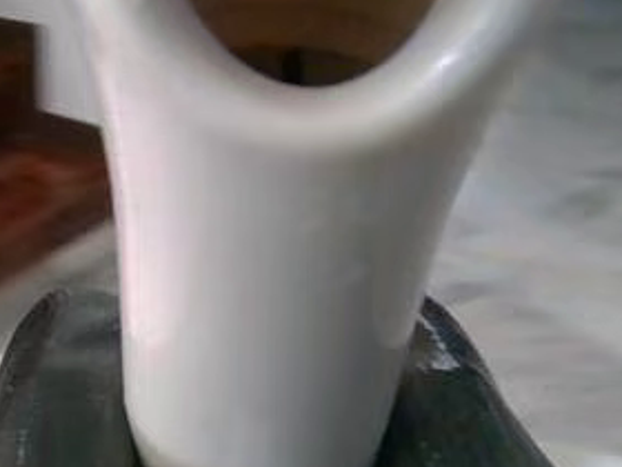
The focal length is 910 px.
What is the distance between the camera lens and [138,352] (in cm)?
6.8

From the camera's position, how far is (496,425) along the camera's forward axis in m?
0.074

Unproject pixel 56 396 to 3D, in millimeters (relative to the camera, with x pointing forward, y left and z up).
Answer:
(72, 21, -14)

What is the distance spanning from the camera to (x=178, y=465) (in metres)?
0.067

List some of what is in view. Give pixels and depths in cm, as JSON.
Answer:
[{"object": "white handle", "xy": [303, 190], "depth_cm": 5.5}]

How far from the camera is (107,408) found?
73mm

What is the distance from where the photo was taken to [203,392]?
6.4 cm

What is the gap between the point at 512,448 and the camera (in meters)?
0.071

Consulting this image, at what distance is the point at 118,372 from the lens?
0.248 feet

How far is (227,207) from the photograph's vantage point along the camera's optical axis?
0.058 meters

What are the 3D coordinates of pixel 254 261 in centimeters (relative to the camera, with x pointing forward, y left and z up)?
(5.8, 0.4, -0.2)

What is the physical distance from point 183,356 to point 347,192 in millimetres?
18
